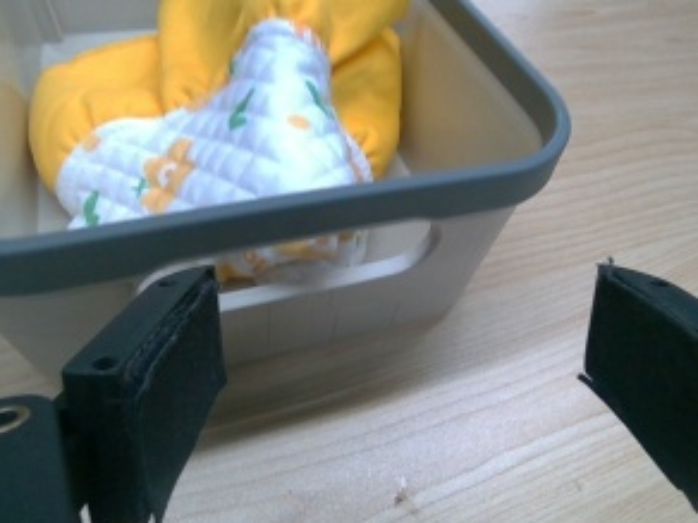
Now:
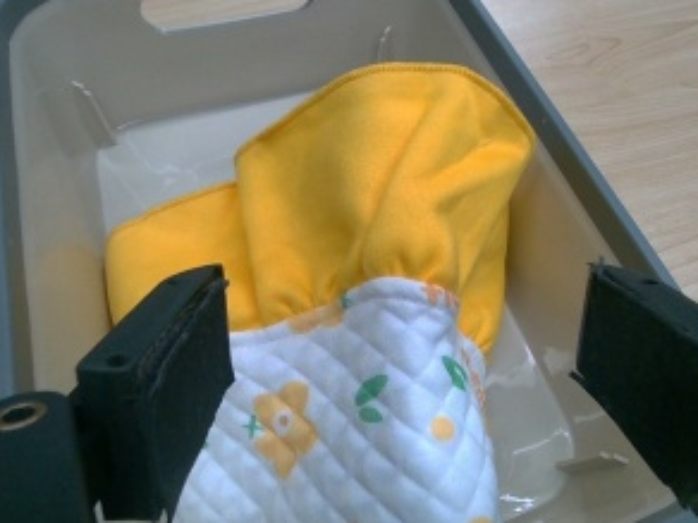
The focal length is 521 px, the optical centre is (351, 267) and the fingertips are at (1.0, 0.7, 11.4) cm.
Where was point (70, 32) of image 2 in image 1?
out of view
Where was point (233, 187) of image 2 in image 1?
[154, 37]
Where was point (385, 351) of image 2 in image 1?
[256, 75]
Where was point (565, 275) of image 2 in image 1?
[454, 119]
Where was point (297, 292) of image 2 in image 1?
[196, 85]
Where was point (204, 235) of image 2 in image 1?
[124, 71]
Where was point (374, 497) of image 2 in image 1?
[233, 185]
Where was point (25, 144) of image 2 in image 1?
out of view
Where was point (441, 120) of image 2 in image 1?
out of view
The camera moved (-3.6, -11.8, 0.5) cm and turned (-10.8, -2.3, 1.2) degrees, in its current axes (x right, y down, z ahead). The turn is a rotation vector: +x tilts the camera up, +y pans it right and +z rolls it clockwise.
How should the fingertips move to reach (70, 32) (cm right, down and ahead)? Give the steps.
Same point in image 1: out of view, so can't triangulate
Depth by eye ≈ 22.8 cm
Right of the camera ≈ -12.5 cm
Down from the camera ≈ -10.5 cm
Offset = (right, down, depth) - fingertips = (-12.5, -10.5, 22.8) - (1.0, 0.7, 11.4) = (-13.5, -11.2, 11.4) cm
If I closed now, would that point be between the fingertips? no
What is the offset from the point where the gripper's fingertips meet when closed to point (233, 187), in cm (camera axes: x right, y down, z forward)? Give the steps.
Same point in image 1: (154, 37)
Lens distortion: small
With the camera's turn undone = (154, 37) rotated by (10.8, 2.3, -1.2) degrees = (151, -83)
Shift in y = -83 - 187 = -270 px
Pixels from centre = -83 - 267 = -350 px
Depth = (focal length × move down - pixels from centre × move ahead) / shift = (521 × (-11.8) - (-350) × 0.5) / (-270) = (-6147.8 - (-175)) / (-270) = -5972.8 / (-270) = 22.1 cm
Right of the camera = (x - centre x) × depth / focal length = (233 - 351) × 22.1 / 521 = -5.0 cm
Down from the camera = (y - centre y) × depth / focal length = (187 - 267) × 22.1 / 521 = -3.4 cm
Offset = (right, down, depth) - fingertips = (-5.0, -3.4, 22.1) - (1.0, 0.7, 11.4) = (-6.0, -4.1, 10.7) cm
If I closed now, would that point be between the fingertips? no
